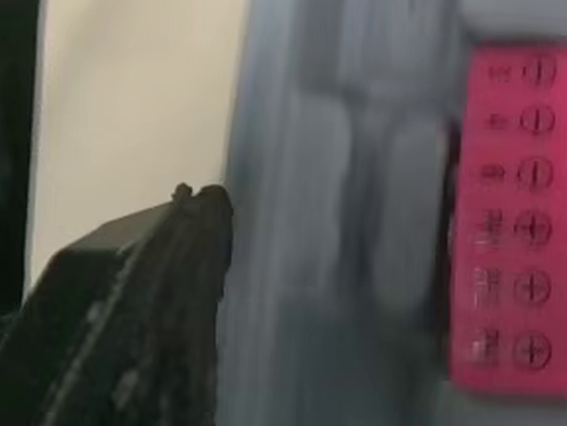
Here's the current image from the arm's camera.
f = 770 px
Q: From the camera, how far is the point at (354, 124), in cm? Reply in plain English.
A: The point at (354, 124) is at a depth of 11.9 centimeters.
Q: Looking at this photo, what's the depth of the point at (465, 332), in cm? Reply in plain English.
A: The distance from the camera to the point at (465, 332) is 10.5 centimeters.
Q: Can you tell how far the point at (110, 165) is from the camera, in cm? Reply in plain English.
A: The camera is separated from the point at (110, 165) by 14.5 centimeters.
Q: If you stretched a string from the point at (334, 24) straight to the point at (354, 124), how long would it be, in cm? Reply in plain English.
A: Straight-line distance, the point at (334, 24) to the point at (354, 124): 1.7 centimeters.
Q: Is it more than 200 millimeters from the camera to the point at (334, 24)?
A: Nope.
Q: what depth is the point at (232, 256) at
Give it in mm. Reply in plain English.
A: The camera sees the point at (232, 256) at a depth of 121 millimeters.
